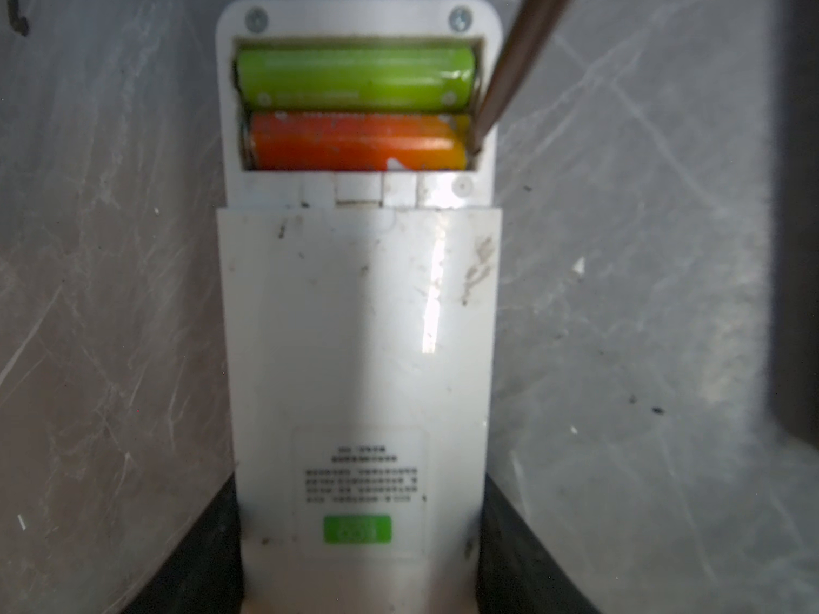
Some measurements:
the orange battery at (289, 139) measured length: 4.2 centimetres
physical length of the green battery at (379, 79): 4.3 centimetres
